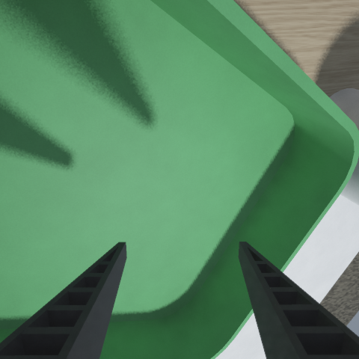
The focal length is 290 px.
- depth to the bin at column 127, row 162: 7.1 in
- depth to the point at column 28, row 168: 6.1 in
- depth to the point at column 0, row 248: 6.7 in
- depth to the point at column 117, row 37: 5.7 in
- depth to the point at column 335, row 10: 8.1 in
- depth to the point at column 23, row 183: 6.2 in
